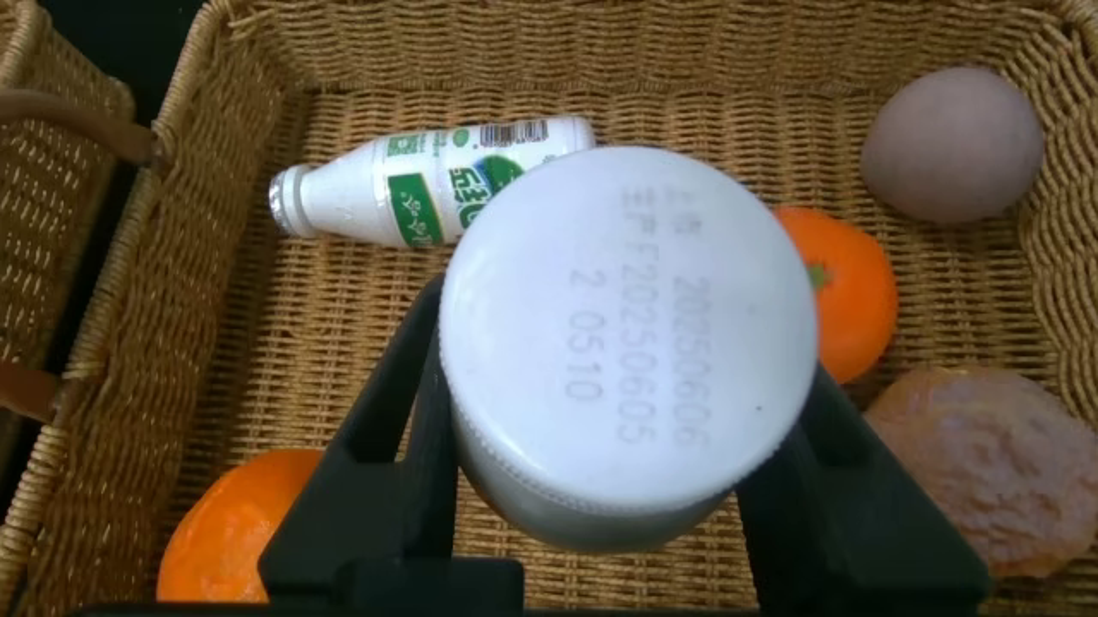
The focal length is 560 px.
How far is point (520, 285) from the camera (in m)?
0.078
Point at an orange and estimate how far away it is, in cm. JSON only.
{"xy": [844, 256], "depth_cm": 20.5}
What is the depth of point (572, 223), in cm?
8.2
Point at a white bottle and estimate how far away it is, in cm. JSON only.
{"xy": [398, 196], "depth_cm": 23.9}
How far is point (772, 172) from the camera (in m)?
0.285
